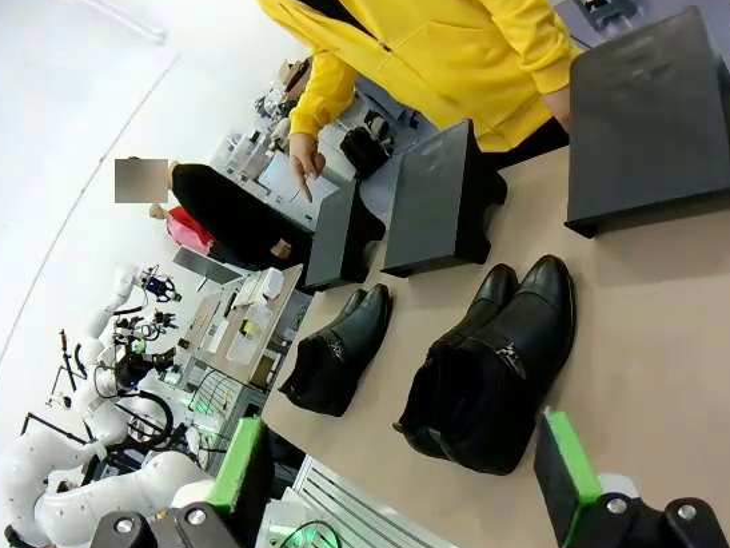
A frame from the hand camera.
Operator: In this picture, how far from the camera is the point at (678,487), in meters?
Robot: Its depth is about 0.32 meters.
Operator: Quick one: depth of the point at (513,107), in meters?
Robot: About 0.87 meters.
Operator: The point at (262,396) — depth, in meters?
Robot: It's roughly 2.09 meters from the lens.
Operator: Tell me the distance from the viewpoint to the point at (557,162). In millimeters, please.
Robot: Roughly 700 millimeters.
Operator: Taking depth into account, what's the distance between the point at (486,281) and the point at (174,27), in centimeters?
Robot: ~529 centimeters
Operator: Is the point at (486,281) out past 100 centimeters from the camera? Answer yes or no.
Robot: No
